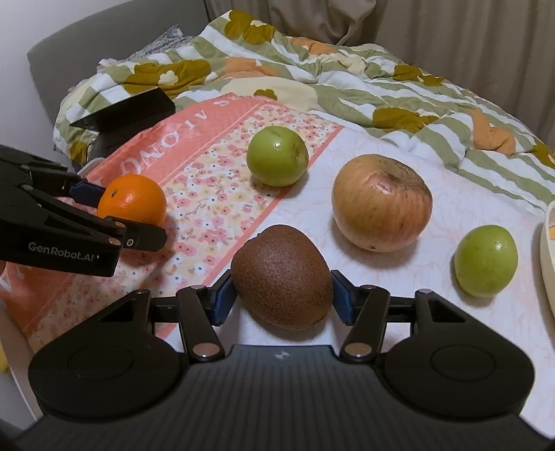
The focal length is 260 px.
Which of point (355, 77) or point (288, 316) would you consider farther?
point (355, 77)

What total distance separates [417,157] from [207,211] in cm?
22.9

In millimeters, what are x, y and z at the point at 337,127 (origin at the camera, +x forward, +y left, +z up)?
(294, -68, 106)

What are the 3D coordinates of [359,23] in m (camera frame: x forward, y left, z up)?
(0.921, -0.363, 0.891)

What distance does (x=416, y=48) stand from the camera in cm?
96.8

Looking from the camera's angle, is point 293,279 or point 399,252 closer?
point 293,279

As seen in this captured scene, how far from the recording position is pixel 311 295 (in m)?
0.115

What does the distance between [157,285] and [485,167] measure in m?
0.778

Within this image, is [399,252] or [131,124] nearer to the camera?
[399,252]

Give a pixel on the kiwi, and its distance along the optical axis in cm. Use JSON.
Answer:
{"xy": [282, 277], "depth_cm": 11.5}

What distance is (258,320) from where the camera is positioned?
15.9 cm

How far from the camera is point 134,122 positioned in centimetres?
68.3

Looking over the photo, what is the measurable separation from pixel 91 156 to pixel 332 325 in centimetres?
81.5

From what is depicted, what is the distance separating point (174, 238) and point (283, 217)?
0.091 metres

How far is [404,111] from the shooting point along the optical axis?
0.625 meters

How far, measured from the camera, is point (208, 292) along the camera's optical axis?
0.107m

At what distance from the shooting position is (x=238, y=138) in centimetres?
28.1

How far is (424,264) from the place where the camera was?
7.03 inches
